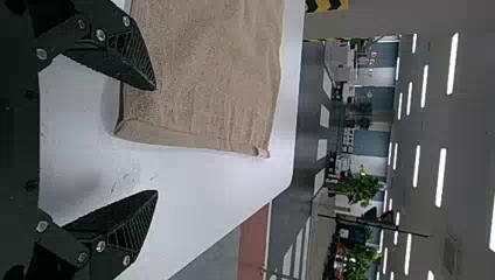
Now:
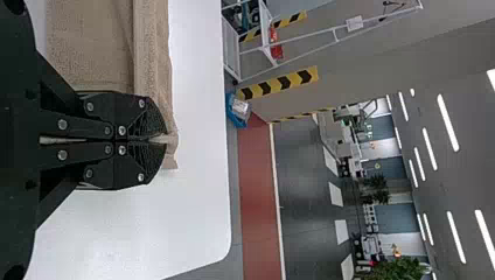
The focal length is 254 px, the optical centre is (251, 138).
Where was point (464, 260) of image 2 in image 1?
[415, 185]
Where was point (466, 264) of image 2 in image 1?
[415, 187]
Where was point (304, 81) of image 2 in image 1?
[332, 7]
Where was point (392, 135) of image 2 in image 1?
[393, 65]
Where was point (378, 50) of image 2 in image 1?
out of view
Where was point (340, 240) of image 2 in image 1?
[319, 157]
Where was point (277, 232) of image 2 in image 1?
hidden
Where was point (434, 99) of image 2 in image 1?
[449, 37]
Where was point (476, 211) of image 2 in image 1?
[443, 149]
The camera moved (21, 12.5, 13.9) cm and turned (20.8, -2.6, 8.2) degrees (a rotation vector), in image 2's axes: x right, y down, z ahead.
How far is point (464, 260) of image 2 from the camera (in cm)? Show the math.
Same point in image 1: (415, 185)
Lens distortion: small
Without the rotation = (415, 185) rotated by (-20.8, 2.6, -8.2) degrees = (468, 265)
Disparity in y = 265 - 260 = 5 px, too small to triangulate
Depth ≈ 610.2 cm
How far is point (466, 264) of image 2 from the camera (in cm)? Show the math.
Same point in image 1: (415, 187)
Lens distortion: small
Without the rotation = (415, 187) rotated by (-20.8, 2.6, -8.2) degrees = (469, 267)
Disparity in x = 469 - 466 = 3 px, too small to triangulate
Depth ≈ 604.0 cm
